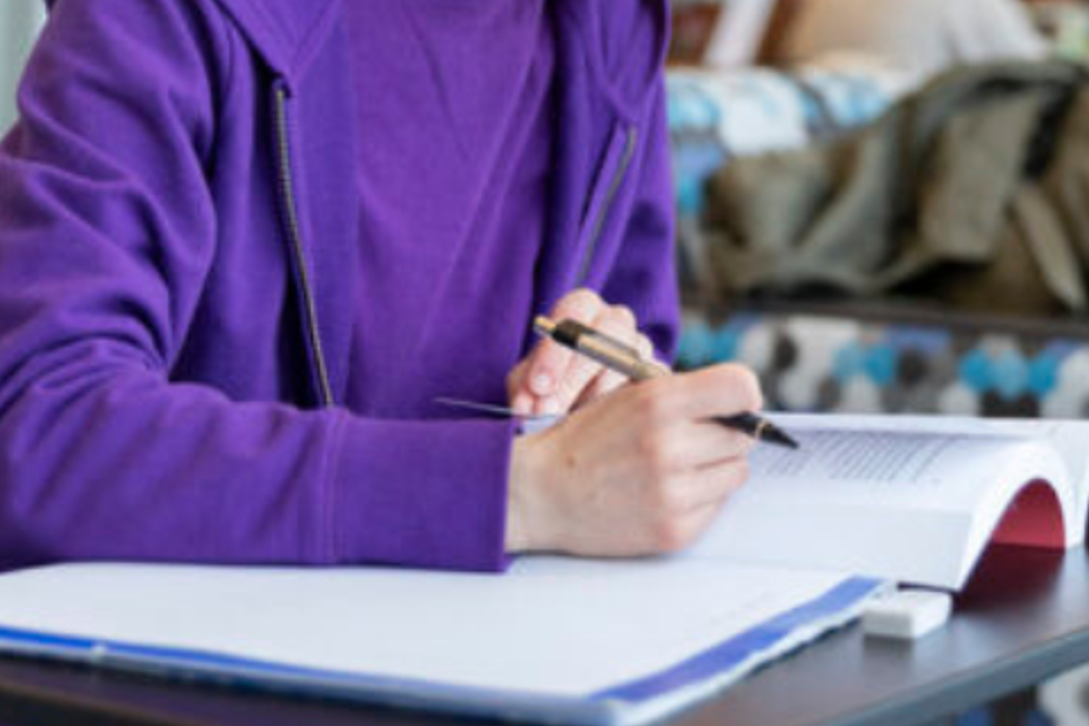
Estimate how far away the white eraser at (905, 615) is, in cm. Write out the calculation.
Opposite edges: (860, 614), (952, 613)
Real size ≈ 4.1 cm
Size in the image = √((952 − 860)² + (614 − 613)²) = 92 px
Focal length ≈ 2540 px
Distance = focal length × real size ÷ size in the image = 2540 × 4.1 ÷ 92 = 113.2 cm
